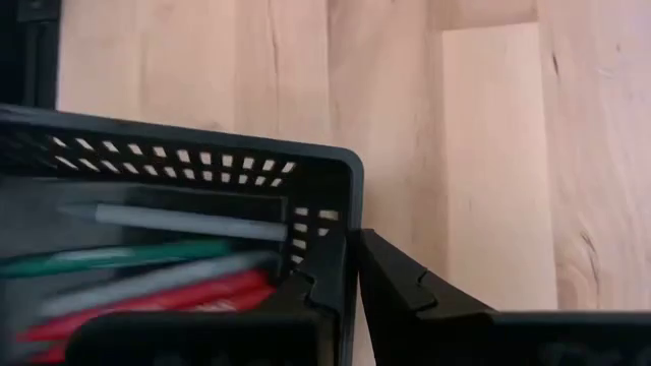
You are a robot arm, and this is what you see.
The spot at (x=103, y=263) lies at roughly 15 centimeters from the camera.
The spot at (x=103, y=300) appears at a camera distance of 15 centimeters.
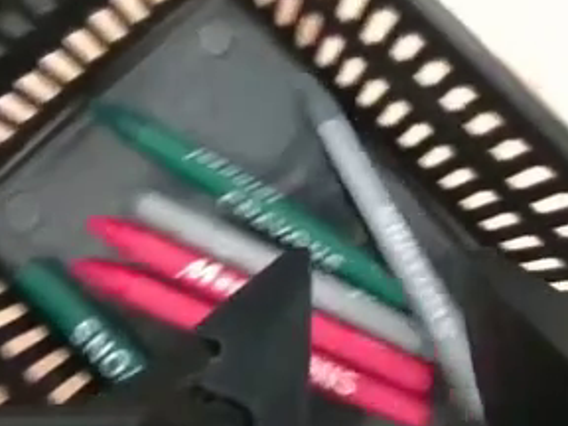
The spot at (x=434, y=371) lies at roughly 15 centimeters from the camera.
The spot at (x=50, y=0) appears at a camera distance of 13 centimeters.
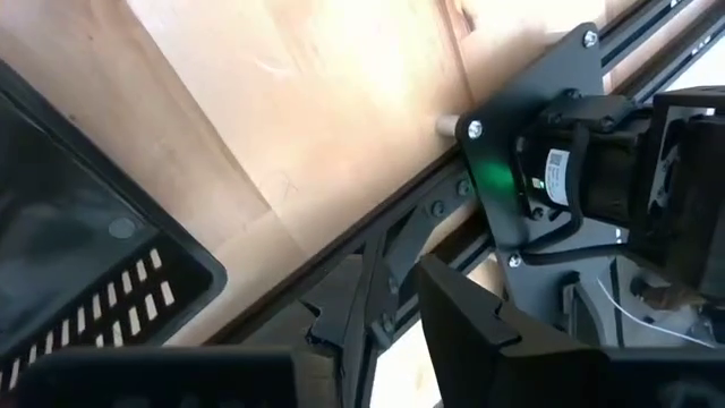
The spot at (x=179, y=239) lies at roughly 11 centimeters from the camera.
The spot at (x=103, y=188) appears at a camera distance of 14 centimeters.
